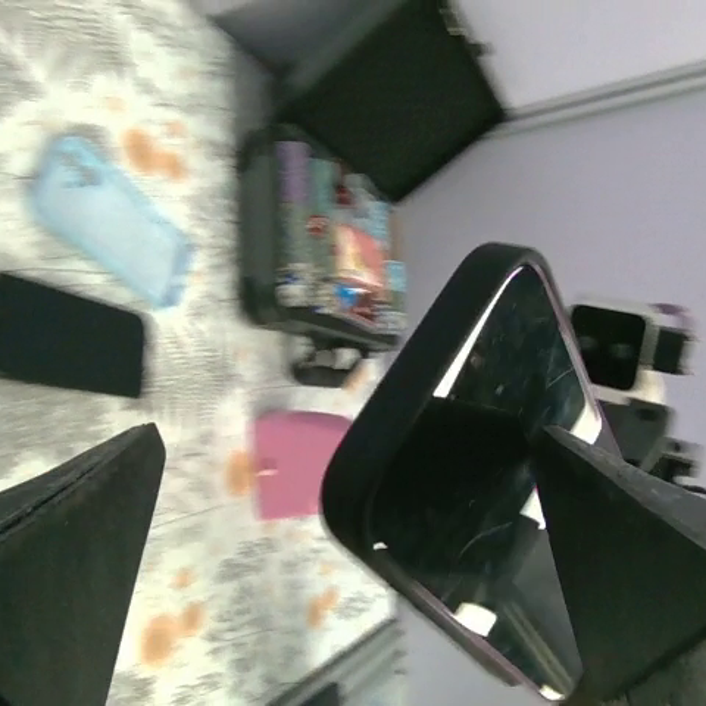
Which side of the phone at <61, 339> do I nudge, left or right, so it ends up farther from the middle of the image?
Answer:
right
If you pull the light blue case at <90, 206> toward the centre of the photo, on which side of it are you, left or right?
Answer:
right
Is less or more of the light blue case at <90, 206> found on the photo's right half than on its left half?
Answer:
less
